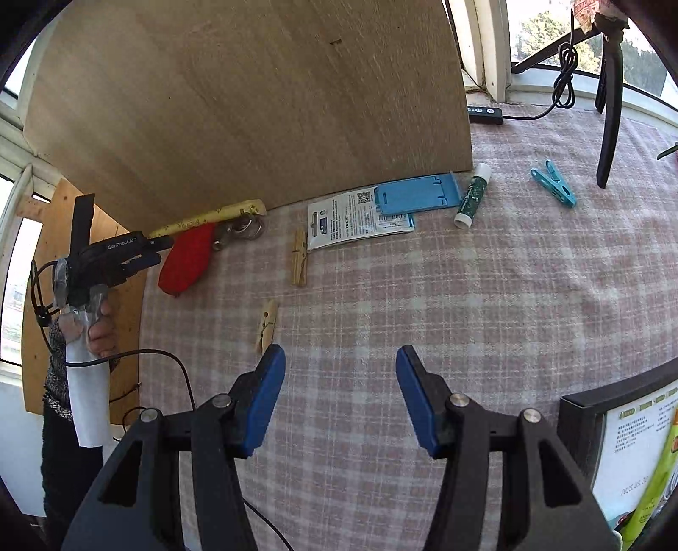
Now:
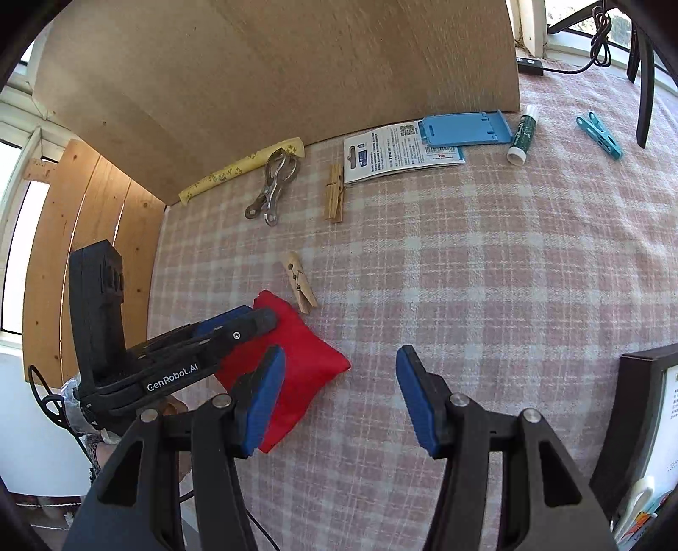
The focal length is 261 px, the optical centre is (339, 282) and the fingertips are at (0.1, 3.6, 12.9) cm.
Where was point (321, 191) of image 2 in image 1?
[288, 254]
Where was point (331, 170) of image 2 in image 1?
[296, 236]
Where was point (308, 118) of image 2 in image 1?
[274, 185]
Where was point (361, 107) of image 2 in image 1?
[322, 174]
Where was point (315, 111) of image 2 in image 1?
[280, 180]
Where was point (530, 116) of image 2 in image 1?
[481, 176]
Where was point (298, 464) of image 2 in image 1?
[277, 487]
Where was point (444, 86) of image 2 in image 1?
[398, 152]
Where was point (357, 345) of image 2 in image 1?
[319, 392]
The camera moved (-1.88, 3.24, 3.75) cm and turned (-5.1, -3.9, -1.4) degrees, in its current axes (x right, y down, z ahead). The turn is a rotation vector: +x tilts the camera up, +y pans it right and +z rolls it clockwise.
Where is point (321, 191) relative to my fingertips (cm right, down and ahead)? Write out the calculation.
Match in image 1: (288, 254)
Lens distortion: too large to triangulate
Depth by eye ~ 24.4 cm
Right of the camera ~ -1.7 cm
Down from the camera ~ -9.0 cm
From the fingertips = (right, down, depth) - fingertips = (-1.7, -9.0, 24.4) - (0.1, 3.6, 12.9) = (-1.8, -12.6, 11.5) cm
Would the fingertips close on that exact spot? no
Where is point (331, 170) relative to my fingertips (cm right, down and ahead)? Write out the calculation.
Match in image 1: (296, 236)
Lens distortion: too large to triangulate
Depth by eye ~ 24.0 cm
Right of the camera ~ -0.8 cm
Down from the camera ~ -11.0 cm
From the fingertips = (right, down, depth) - fingertips = (-0.8, -11.0, 24.0) - (0.1, 3.6, 12.9) = (-0.9, -14.6, 11.1) cm
Would the fingertips close on that exact spot? no
